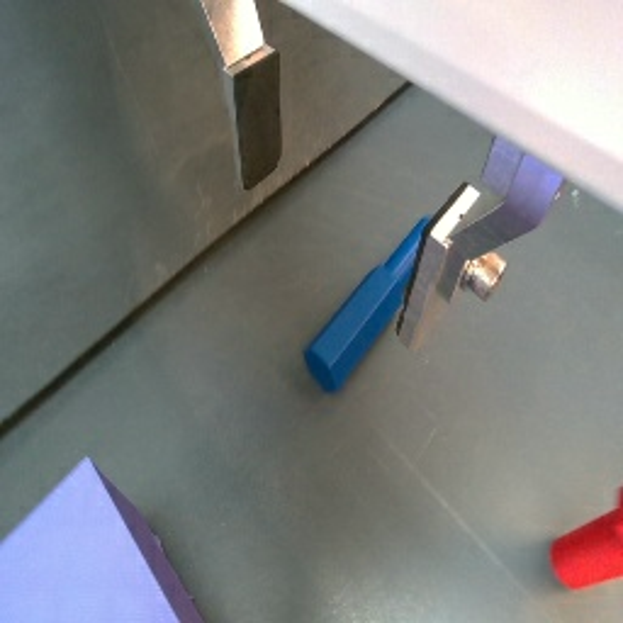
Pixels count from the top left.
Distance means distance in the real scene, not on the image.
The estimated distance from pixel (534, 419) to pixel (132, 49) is 0.247 m.
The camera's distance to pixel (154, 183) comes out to 0.203 m.
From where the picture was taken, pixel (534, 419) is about 0.187 m away.
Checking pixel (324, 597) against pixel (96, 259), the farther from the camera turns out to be pixel (96, 259).
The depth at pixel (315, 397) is 0.190 m.
